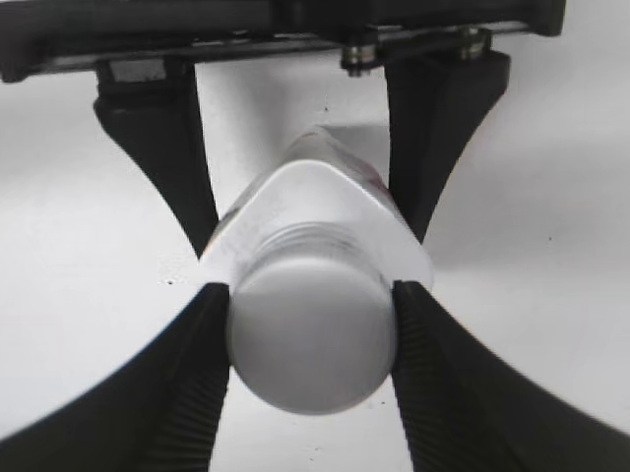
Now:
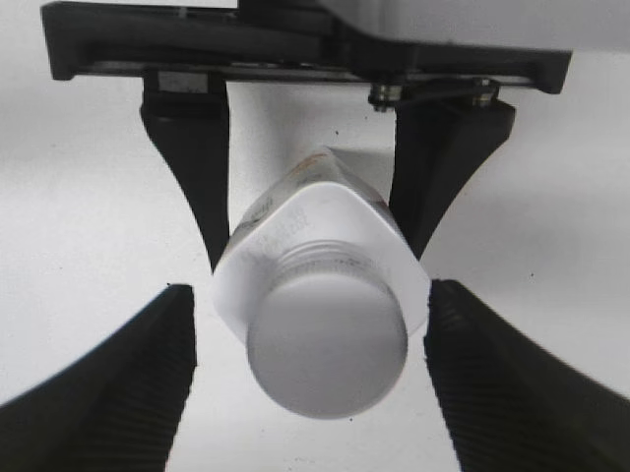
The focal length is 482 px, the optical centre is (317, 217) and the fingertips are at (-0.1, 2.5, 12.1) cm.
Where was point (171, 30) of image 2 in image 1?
[113, 15]
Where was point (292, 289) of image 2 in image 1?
[267, 279]
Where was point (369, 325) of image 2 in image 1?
[353, 312]
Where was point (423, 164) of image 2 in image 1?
[418, 132]
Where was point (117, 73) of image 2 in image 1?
[72, 68]
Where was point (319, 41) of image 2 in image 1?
[269, 6]
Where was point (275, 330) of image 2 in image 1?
[252, 324]
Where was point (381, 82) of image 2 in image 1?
[352, 43]
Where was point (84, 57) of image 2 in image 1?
[34, 56]
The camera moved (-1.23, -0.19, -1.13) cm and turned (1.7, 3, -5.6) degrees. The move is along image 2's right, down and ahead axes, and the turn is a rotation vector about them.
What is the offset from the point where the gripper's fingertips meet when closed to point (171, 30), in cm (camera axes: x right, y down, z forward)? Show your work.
Same point in image 1: (113, 15)
Lens distortion: small
Corrected for the turn = (113, 15) rotated by (-1.7, -3, 5.6) degrees = (106, 7)
Shift in x = 106 - 171 = -65 px
Pixels from centre = 106 - 317 = -211 px
Depth = (focal length × move right - pixels from centre × move ahead) / shift = (482 × (-1.23) - (-211) × (-1.13)) / (-65) = (-592.86 - 238.43) / (-65) = -831.29 / (-65) = 12.8 cm
Right of the camera = (x - centre x) × depth / focal length = (171 - 317) × 12.8 / 482 = -3.9 cm
Down from the camera = (y - centre y) × depth / focal length = (30 - 217) × 12.8 / 482 = -5.0 cm
Offset = (right, down, depth) - fingertips = (-3.9, -5.0, 12.8) - (-0.1, 2.5, 12.1) = (-3.8, -7.5, 0.7) cm
Between the fingers? no
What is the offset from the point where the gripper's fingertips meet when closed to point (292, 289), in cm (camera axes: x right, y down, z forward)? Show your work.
Same point in image 1: (267, 279)
Lens distortion: small
Corrected for the turn = (267, 279) rotated by (-1.7, -3, 5.6) degrees = (235, 288)
Shift in x = 235 - 292 = -57 px
Pixels from centre = 235 - 317 = -82 px
Depth = (focal length × move right - pixels from centre × move ahead) / shift = (482 × (-1.23) - (-82) × (-1.13)) / (-57) = (-592.86 - 92.66) / (-57) = -685.52 / (-57) = 12.0 cm
Right of the camera = (x - centre x) × depth / focal length = (292 - 317) × 12.0 / 482 = -0.6 cm
Down from the camera = (y - centre y) × depth / focal length = (289 - 217) × 12.0 / 482 = 1.8 cm
Offset = (right, down, depth) - fingertips = (-0.6, 1.8, 12.0) - (-0.1, 2.5, 12.1) = (-0.5, -0.7, -0.1) cm
Between the fingers? yes
